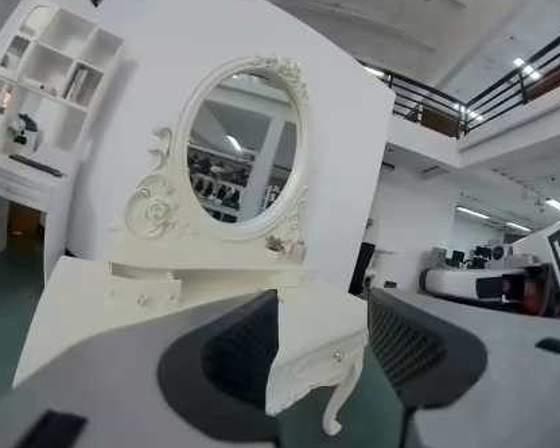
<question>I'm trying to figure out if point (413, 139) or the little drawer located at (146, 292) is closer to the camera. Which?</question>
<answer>little drawer located at (146, 292)</answer>
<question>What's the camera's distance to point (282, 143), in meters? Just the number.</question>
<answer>0.81</answer>
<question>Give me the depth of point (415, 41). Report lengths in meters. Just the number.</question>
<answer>2.89</answer>
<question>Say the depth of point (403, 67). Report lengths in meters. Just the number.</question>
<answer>3.44</answer>
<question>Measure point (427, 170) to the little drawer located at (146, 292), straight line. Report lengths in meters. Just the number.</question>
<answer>4.22</answer>
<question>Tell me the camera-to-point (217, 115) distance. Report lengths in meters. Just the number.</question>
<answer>0.62</answer>
